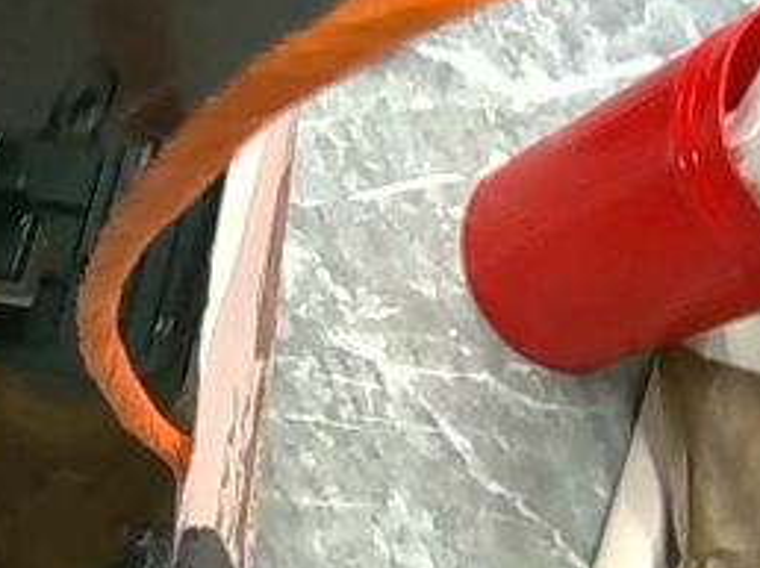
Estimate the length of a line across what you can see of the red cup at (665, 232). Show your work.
Real size: about 10.0 cm
Edges: (618, 95), (700, 335)
Size in the image = sqrt((700 - 618)^2 + (335 - 95)^2) = 254 px
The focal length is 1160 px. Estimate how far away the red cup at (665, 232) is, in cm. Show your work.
Depth = focal length * real size / size in the image = 1160 * 10.0 / 254 = 45.7 cm
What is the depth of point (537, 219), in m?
0.476
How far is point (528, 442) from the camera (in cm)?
51.7
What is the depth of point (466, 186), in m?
0.531
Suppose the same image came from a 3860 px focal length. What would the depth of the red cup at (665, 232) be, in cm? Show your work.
Depth = focal length * real size / size in the image = 3860 * 10.0 / 254 = 152.0 cm
